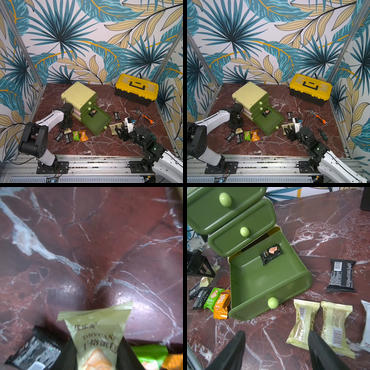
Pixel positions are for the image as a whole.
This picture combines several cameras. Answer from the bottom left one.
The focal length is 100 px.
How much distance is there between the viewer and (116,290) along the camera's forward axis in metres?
0.105

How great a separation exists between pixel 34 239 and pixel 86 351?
94mm

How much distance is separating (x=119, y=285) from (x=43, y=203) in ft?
0.308

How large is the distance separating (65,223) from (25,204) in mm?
34

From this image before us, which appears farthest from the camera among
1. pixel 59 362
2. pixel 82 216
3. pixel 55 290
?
pixel 55 290

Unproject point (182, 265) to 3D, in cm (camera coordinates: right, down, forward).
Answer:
(8.6, -1.1, 9.1)

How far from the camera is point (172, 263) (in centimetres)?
9.1

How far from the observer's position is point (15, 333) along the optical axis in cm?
13.3

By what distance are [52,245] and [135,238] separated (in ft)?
0.240

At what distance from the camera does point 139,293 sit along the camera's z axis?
0.341 ft

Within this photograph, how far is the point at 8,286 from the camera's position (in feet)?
0.365

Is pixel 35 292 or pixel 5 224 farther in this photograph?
pixel 35 292

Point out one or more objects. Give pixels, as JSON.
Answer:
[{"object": "cream-yellow cookie packet", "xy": [97, 332]}]

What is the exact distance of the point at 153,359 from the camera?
4.55 inches

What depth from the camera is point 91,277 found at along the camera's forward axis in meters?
0.102

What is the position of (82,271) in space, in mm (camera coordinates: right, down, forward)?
(-9, -7, 100)

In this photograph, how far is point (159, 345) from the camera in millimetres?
125

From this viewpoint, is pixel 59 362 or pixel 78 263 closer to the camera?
pixel 59 362
